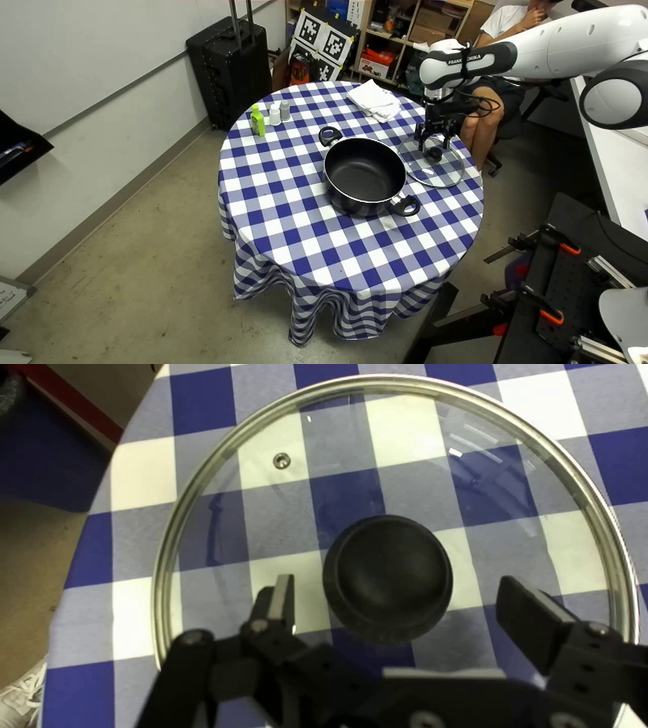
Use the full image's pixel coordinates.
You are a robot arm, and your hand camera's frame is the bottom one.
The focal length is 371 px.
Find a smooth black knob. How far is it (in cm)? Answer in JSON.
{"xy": [389, 574], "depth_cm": 15.1}
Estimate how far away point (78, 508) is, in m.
0.970
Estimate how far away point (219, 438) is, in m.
0.229
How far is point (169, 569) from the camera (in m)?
0.212
